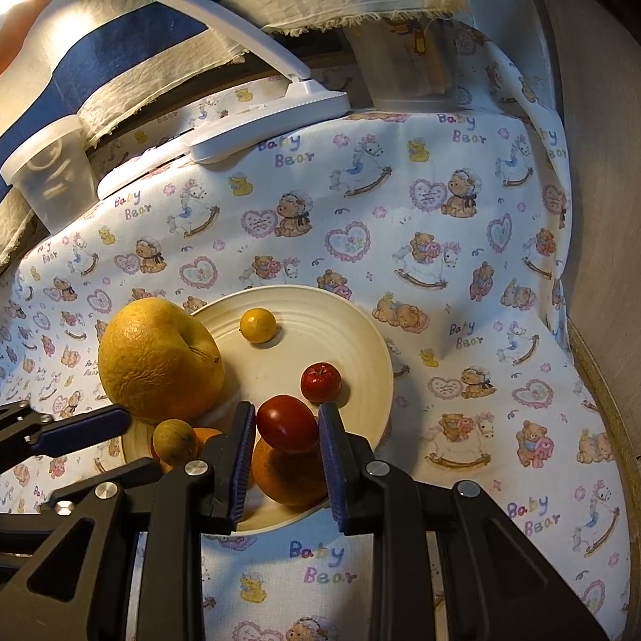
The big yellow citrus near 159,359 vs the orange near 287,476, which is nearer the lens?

orange

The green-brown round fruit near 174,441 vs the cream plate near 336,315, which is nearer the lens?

green-brown round fruit

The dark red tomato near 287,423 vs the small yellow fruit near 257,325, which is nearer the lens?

dark red tomato

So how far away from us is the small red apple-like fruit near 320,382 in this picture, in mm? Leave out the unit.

184

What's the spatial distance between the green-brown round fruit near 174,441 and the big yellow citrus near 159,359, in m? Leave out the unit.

0.048

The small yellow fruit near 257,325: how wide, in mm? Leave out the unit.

28

